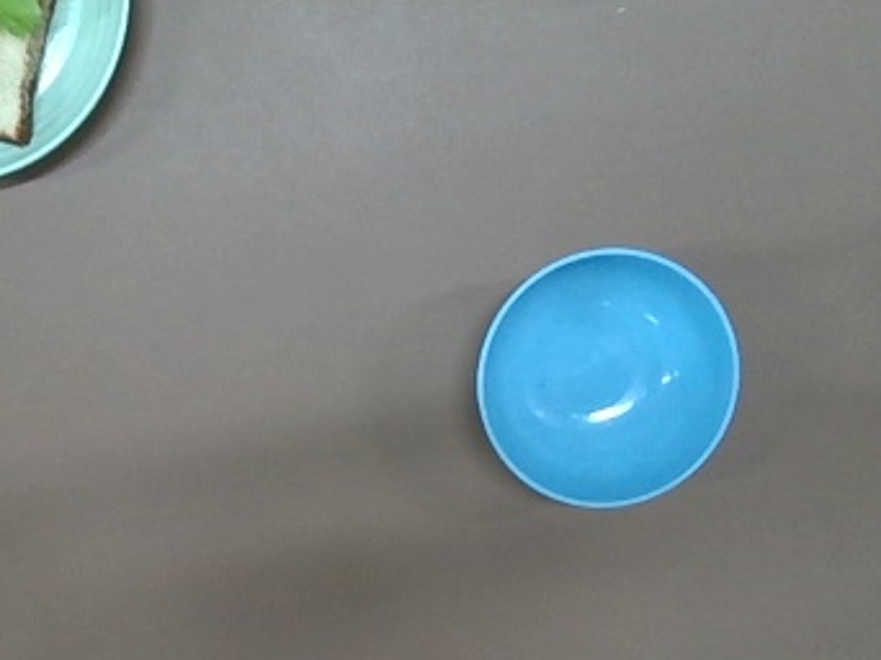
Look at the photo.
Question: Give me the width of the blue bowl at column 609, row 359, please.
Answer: Around 13.3 centimeters, I'd say.

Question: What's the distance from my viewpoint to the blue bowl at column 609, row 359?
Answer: Looks like 54.8 centimeters.

